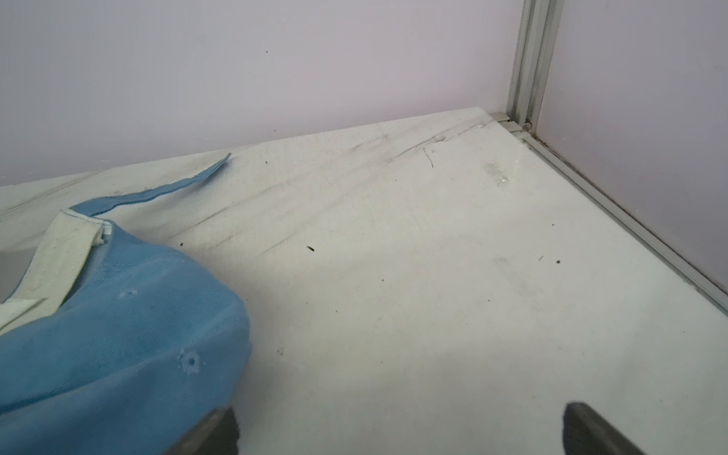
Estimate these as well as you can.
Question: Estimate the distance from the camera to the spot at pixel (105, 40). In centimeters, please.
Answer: 33.0

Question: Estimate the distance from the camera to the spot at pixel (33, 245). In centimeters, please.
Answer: 29.3

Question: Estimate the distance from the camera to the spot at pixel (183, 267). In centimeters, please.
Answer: 20.0

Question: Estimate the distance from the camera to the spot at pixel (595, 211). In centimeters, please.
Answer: 26.5

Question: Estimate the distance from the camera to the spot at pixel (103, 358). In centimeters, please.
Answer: 15.4

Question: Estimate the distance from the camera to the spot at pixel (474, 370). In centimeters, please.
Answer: 18.2

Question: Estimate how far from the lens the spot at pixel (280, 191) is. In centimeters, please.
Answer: 32.1

